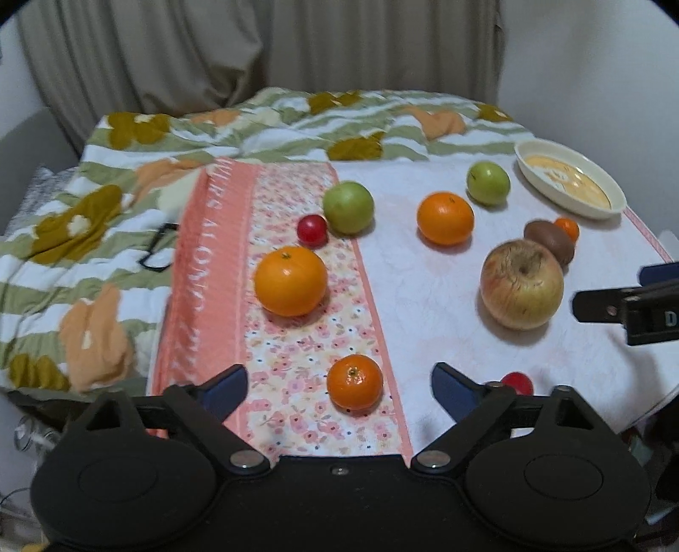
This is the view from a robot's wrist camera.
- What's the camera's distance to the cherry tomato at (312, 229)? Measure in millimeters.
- 300 millimeters or so.
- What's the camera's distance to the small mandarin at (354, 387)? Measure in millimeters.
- 196 millimeters or so.
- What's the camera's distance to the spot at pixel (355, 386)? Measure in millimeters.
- 196 millimeters or so.
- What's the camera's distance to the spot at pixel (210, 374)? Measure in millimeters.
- 229 millimeters or so.
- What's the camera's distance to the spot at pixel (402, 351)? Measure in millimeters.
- 238 millimeters or so.
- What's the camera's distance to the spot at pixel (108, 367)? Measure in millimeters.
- 479 millimeters or so.
